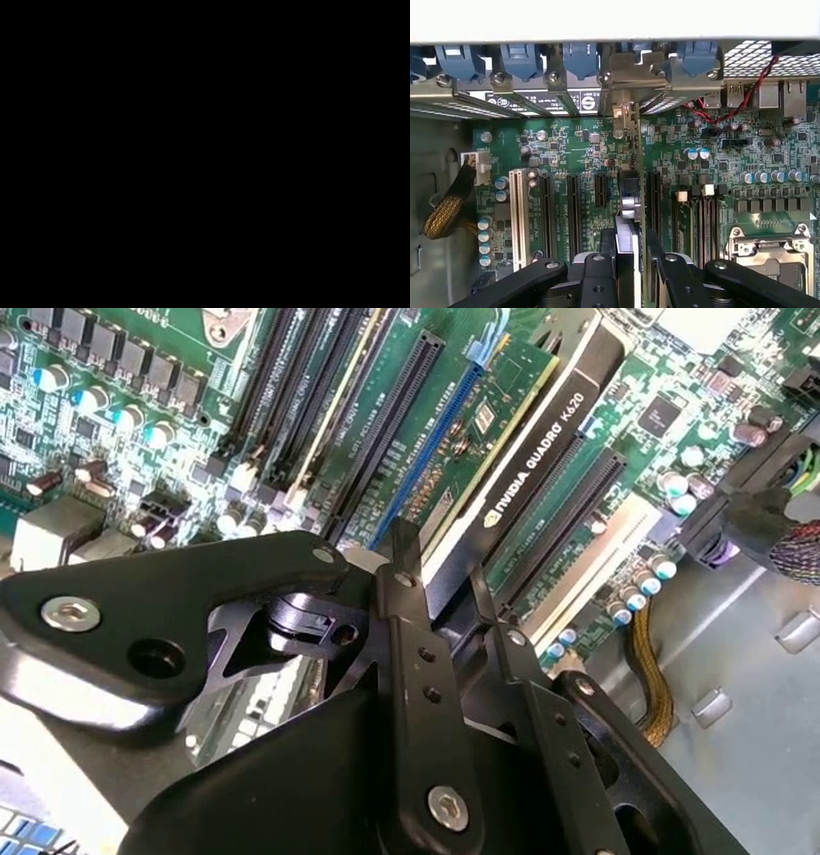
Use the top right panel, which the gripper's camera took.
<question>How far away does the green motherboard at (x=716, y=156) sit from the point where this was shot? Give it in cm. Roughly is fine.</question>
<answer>22cm</answer>
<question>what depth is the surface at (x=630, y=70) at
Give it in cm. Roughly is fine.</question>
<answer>11cm</answer>
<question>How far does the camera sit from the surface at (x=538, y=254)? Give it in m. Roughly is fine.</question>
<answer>0.21m</answer>
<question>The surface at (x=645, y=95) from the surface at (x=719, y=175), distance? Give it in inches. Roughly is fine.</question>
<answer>5in</answer>
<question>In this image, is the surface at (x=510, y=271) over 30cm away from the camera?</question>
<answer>no</answer>
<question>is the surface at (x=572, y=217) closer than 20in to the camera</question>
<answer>yes</answer>
